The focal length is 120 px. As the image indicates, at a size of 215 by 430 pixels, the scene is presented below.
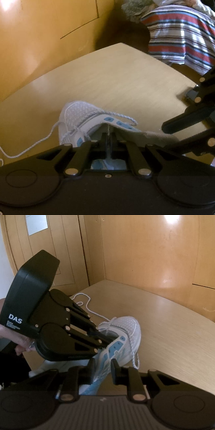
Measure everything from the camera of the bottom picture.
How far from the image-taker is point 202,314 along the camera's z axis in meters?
0.509

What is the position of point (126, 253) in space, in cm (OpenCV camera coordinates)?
(8.2, -29.4, 46.0)

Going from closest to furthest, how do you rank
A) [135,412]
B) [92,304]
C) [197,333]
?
[135,412], [197,333], [92,304]

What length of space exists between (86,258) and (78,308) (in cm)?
87.1

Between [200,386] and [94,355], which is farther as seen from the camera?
[200,386]

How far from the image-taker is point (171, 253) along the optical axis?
0.375 metres

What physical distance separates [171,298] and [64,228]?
90.2cm

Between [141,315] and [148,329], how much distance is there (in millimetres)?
63

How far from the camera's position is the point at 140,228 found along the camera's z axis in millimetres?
355

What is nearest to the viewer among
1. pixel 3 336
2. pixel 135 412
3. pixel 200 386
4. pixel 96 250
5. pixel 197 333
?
pixel 135 412

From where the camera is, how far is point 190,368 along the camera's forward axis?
22.7 centimetres

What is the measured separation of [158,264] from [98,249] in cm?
30.6

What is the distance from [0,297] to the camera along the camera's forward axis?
3.276ft

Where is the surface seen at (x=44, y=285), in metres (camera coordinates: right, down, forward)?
(-0.045, -0.027, 0.078)

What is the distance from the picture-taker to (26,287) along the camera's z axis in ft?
0.239

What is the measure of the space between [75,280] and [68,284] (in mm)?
92

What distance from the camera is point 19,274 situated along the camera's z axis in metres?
0.066

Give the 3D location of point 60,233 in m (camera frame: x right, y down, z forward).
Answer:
(-0.363, -0.717, 0.739)

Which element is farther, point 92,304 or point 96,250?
point 96,250

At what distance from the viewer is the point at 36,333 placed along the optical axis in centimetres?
10.6

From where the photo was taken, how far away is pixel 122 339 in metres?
0.219

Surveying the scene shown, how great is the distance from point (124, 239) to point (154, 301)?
0.280 meters

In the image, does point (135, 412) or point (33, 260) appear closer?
point (135, 412)
